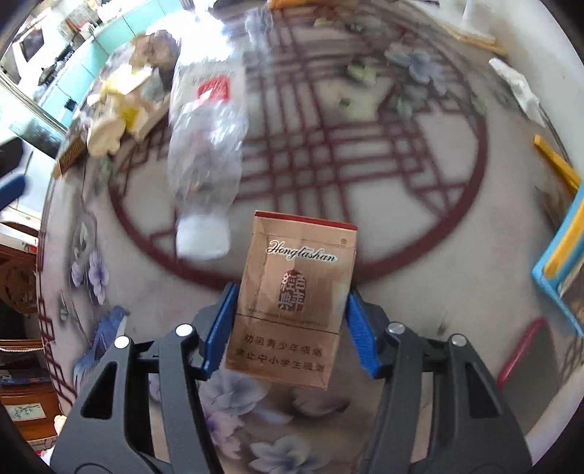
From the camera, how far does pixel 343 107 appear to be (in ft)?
0.527

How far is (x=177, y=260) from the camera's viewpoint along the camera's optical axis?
146 millimetres

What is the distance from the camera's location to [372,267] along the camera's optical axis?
0.422 feet

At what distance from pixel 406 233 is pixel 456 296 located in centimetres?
5.8

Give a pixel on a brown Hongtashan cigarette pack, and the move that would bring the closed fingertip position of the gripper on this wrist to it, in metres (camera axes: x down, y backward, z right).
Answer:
[296,299], offset (-0.002, 0.023, 0.001)

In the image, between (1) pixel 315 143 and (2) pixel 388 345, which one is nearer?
(2) pixel 388 345

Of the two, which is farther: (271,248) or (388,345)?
(271,248)

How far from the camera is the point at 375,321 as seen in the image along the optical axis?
82mm

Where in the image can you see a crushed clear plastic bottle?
(206, 153)

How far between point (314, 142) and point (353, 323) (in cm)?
12.3

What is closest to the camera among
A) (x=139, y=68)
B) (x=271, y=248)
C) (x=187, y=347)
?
(x=187, y=347)

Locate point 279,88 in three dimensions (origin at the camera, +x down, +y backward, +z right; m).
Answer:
(-0.127, -0.175, -0.010)

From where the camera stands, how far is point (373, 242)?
132mm

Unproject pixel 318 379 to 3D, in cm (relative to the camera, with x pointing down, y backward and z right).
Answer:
(7.6, -9.4, 1.4)

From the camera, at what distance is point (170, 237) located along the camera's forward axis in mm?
151

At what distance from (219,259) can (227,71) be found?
129 mm

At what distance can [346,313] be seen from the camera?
107 mm

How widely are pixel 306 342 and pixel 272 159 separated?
4.75 inches

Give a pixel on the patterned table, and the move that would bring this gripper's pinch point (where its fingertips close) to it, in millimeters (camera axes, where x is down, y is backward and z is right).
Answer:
[420, 153], offset (-93, -13, 96)

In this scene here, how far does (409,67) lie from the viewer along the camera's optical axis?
0.550 ft
